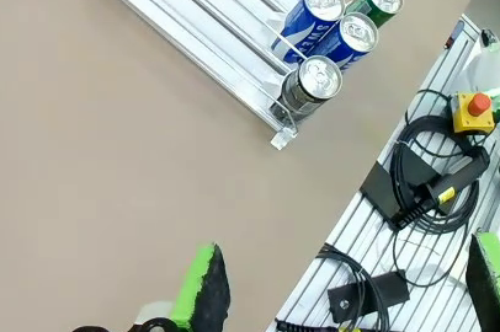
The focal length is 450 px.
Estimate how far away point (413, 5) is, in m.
0.759
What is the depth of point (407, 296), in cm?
75.3
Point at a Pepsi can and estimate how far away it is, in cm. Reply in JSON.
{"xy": [351, 41], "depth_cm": 50.8}
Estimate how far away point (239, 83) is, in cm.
58.7
